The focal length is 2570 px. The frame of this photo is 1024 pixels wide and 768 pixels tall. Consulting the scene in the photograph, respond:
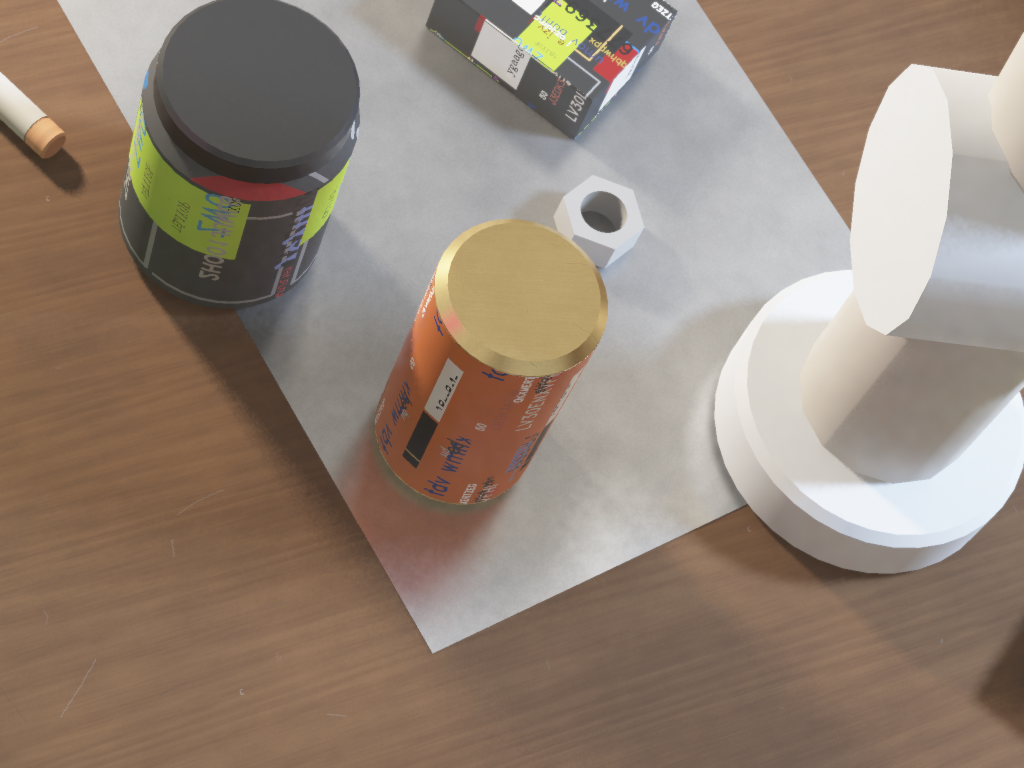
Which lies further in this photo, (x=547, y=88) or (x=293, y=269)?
(x=547, y=88)

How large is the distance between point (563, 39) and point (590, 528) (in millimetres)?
220

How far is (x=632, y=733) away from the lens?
1006 mm

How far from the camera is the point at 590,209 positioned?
1112 mm

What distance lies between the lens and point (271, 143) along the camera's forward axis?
0.957 m

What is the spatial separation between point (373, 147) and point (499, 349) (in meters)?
0.202

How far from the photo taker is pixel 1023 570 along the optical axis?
1.083 m

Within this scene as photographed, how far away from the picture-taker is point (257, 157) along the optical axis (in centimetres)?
95.3

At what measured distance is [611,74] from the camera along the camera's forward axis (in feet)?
3.641

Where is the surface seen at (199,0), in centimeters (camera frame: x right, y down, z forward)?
(-13.6, -16.6, 111.4)

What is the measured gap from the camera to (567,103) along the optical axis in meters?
1.112

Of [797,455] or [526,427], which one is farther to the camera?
[797,455]

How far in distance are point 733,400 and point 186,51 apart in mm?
266

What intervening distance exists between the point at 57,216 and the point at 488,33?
20.4 cm

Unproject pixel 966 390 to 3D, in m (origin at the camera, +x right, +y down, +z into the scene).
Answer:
(0.172, 0.002, 0.973)

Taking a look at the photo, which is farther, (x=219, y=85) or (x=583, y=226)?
(x=583, y=226)

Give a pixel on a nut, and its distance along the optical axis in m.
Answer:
(608,205), 1.107 m

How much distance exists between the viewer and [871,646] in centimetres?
105.0
